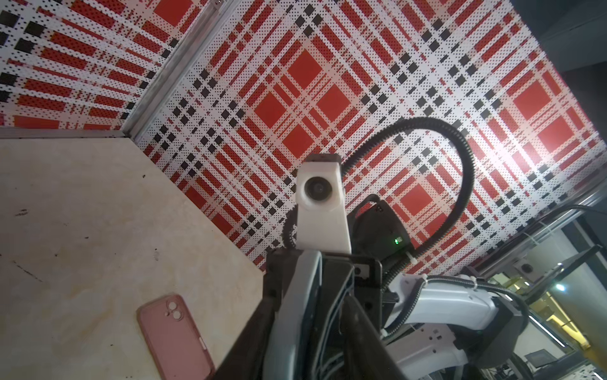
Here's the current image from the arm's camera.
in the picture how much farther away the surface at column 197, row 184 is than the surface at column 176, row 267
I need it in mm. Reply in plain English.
Something like 227 mm.

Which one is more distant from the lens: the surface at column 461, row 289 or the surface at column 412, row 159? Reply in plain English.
The surface at column 412, row 159 sits farther back.

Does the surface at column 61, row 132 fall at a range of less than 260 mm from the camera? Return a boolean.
false

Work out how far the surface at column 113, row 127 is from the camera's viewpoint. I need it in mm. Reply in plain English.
Its depth is about 582 mm.

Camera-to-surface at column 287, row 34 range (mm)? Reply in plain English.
The depth is 565 mm.

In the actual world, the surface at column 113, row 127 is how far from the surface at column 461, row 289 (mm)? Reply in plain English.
Just about 867 mm.

